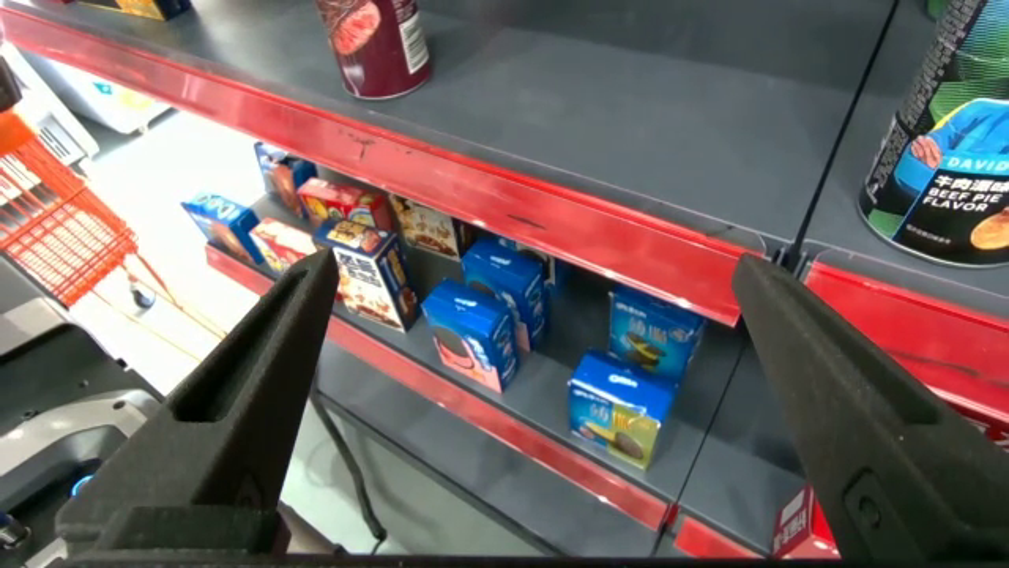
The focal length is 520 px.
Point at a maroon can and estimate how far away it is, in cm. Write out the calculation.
Position in the image: (372, 26)
Endpoints: (336, 53), (422, 32)
Apparent size = √((422 - 336)² + (53 - 32)²) = 89 px
Real size ≈ 5.9 cm
Depth = focal length × real size / apparent size = 520 × 5.9 / 89 = 34.5 cm
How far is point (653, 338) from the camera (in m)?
0.576
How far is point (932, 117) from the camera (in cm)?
20.5
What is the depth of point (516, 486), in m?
0.986
